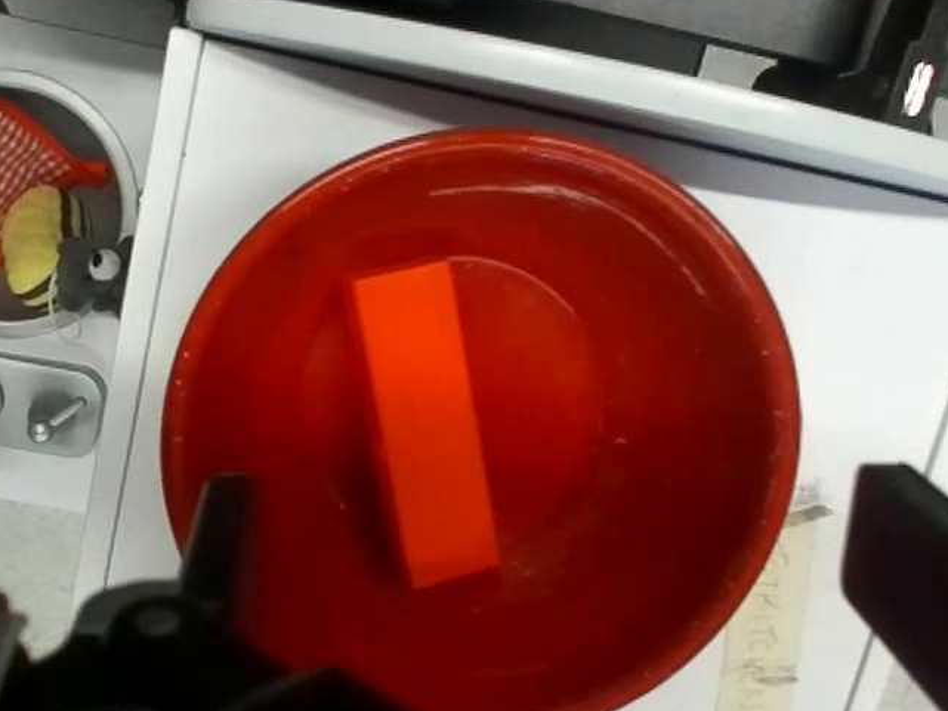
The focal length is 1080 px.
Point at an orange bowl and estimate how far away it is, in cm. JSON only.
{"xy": [587, 396], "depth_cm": 31.8}
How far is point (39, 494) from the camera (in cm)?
70.8
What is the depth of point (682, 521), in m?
0.291
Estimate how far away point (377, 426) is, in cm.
30.5
